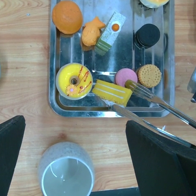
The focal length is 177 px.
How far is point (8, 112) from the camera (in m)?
0.337
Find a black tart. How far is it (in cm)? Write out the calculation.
Location: (147, 35)
Edge pixels: (139, 44), (157, 26)
Size in pixels = sqrt((157 - 139)^2 + (44 - 26)^2) = 25 px
True size ≈ 5.2 cm
Distance from the camera = focal length * true size / size in pixels = 177 * 5.2 / 25 = 36.8 cm
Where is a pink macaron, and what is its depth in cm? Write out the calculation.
Location: (125, 75)
Edge pixels: (115, 77), (137, 77)
Size in pixels = 137 - 115 = 22 px
True size ≈ 4.6 cm
Distance from the camera = focal length * true size / size in pixels = 177 * 4.6 / 22 = 37.0 cm
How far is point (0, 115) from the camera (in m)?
0.335
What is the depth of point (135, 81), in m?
0.356
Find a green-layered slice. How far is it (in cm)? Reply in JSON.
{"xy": [109, 27], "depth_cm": 32.1}
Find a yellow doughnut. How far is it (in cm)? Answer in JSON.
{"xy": [74, 80], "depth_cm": 32.3}
